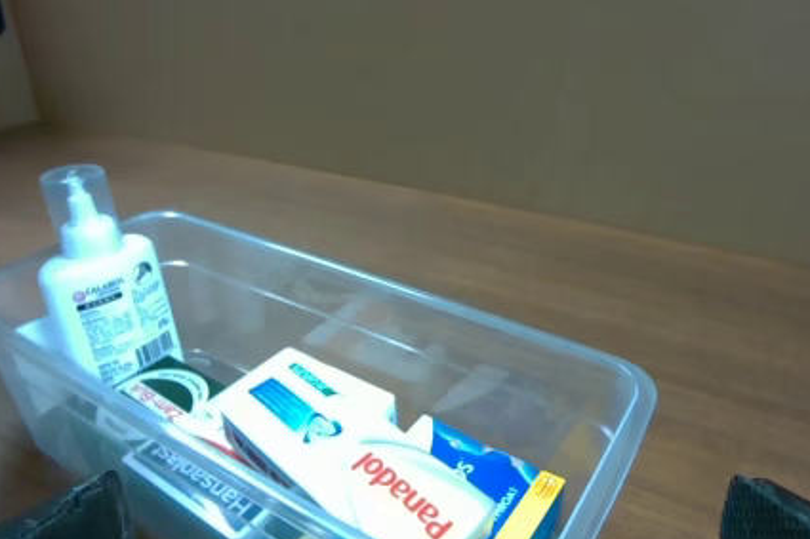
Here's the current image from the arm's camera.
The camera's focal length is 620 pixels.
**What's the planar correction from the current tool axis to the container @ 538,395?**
43 mm right / 96 mm down

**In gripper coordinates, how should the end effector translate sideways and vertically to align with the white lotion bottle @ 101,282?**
183 mm left / 68 mm down

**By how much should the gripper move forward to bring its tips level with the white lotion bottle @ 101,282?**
Approximately 225 mm

